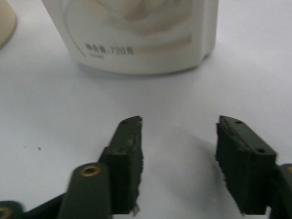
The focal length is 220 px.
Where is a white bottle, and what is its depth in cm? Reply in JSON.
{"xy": [140, 34], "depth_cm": 11.6}
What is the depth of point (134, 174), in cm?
7.6
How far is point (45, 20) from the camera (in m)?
0.181
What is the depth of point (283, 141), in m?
0.119
